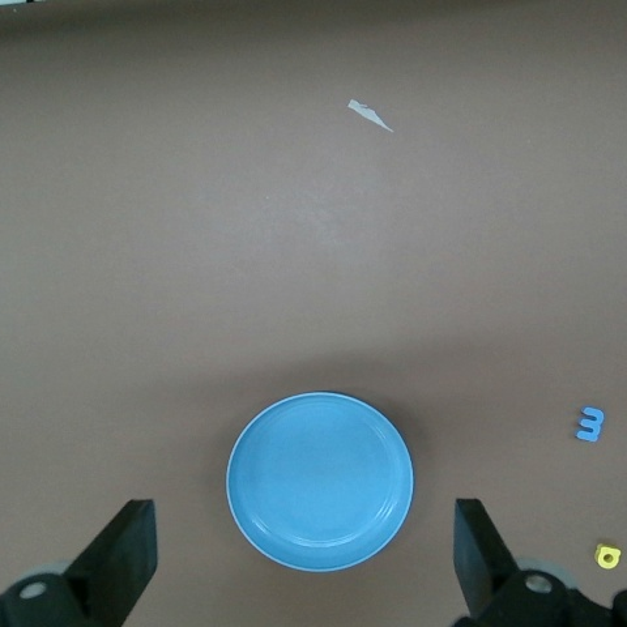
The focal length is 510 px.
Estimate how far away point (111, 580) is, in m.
0.121
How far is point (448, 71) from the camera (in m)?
0.525
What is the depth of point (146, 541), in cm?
14.5
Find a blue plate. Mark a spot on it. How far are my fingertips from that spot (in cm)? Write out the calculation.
Where the fingertips would meet: pixel (306, 510), depth ≈ 16.4 cm
Blue plate: pixel (321, 466), depth ≈ 55.2 cm
Forward = object depth − fingertip depth = 55.2 − 16.4 = 38.8 cm
Right of the fingertips ≈ -0.8 cm
Down from the fingertips ≈ 9.9 cm
Distance = √(forward² + right² + down²) = √(38.8² + (-0.8)² + 9.9²) = 40.1 cm
